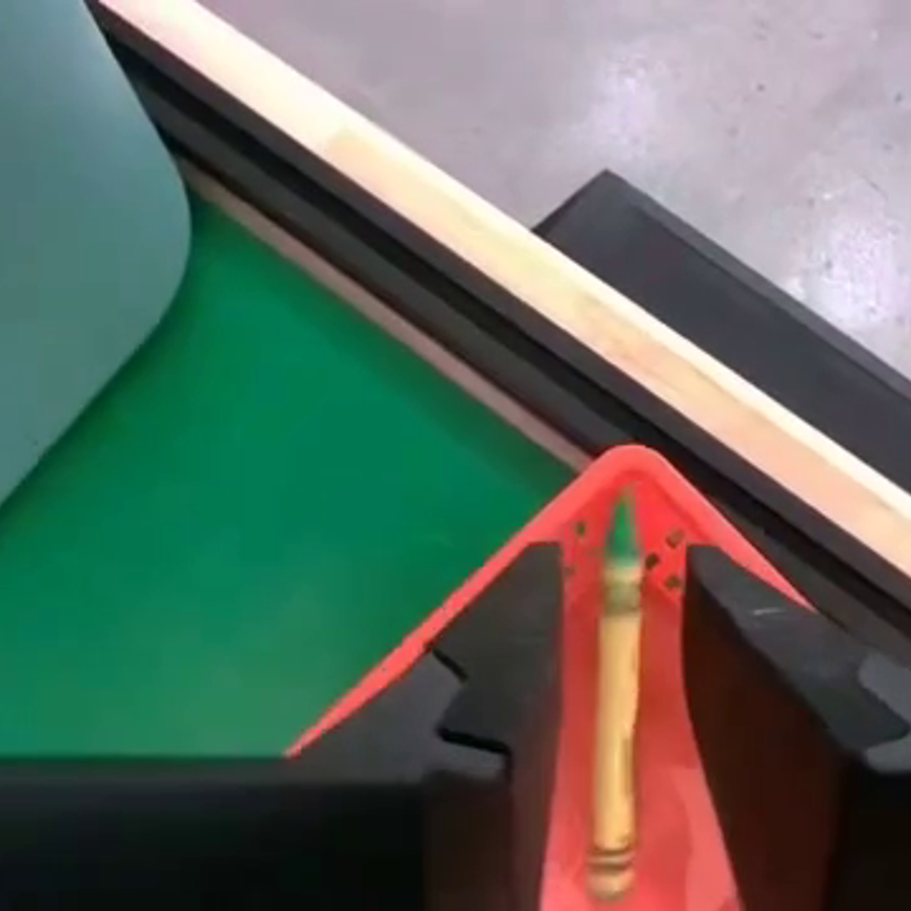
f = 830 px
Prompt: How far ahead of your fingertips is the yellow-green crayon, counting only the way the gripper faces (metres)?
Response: 0.048

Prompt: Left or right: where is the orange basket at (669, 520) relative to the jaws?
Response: right

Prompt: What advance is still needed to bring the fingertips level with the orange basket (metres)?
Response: 0.051

